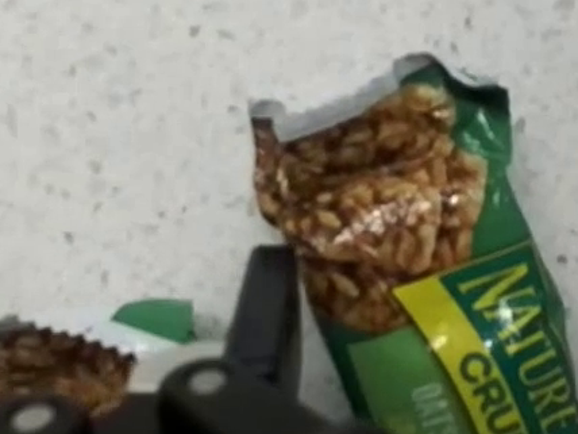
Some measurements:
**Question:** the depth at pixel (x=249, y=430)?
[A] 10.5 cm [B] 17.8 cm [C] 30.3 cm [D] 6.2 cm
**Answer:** A

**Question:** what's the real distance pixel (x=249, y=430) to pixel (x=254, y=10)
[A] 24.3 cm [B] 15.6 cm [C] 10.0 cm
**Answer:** C

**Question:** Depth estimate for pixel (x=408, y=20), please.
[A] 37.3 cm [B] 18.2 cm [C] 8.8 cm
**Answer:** B

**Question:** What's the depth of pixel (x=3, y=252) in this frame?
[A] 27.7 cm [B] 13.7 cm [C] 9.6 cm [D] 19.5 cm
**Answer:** D

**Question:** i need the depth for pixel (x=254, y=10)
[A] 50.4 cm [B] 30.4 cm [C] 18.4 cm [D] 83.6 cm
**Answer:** C

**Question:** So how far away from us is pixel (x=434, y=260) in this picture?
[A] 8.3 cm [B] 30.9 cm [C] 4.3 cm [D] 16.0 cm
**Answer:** D

